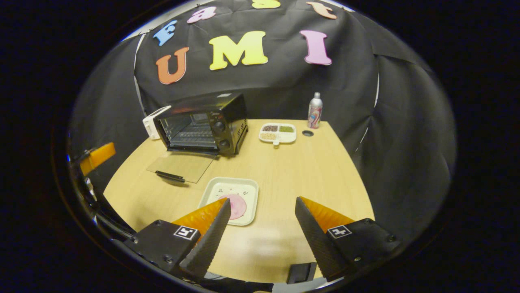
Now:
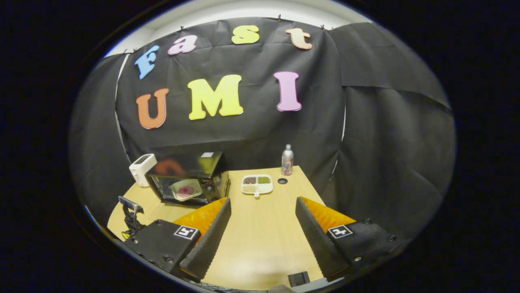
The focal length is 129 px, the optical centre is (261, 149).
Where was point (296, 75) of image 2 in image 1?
[324, 35]
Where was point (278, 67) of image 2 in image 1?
[304, 27]
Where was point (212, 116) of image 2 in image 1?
[234, 66]
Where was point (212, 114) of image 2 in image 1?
[234, 63]
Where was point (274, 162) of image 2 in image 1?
[299, 115]
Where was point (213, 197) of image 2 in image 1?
[222, 138]
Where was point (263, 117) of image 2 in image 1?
[290, 67]
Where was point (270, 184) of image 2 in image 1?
[293, 134]
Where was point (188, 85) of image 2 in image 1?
[210, 42]
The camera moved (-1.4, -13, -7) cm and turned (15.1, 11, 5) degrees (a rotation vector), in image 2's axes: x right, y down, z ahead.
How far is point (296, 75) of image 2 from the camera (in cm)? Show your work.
In image 1: (324, 35)
Lens distortion: too large to triangulate
Estimated depth: about 69.4 cm
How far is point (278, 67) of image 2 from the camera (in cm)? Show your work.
In image 1: (304, 27)
Lens distortion: too large to triangulate
Estimated depth: about 68.3 cm
